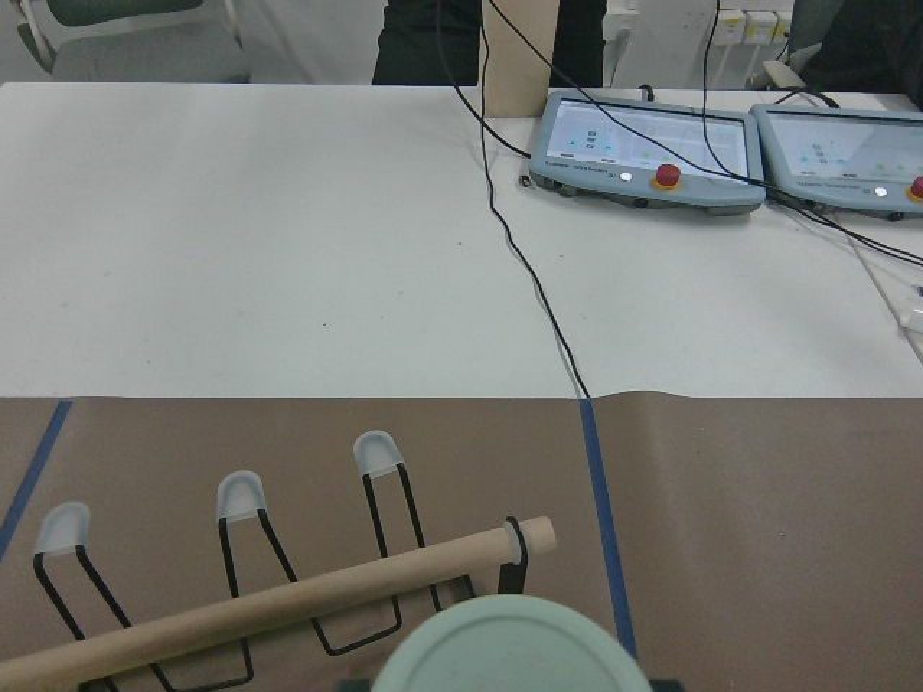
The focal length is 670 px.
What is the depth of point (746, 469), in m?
0.49
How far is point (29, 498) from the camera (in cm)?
46.0
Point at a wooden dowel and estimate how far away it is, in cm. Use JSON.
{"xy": [289, 604], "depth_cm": 24.2}
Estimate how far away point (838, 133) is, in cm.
95.1
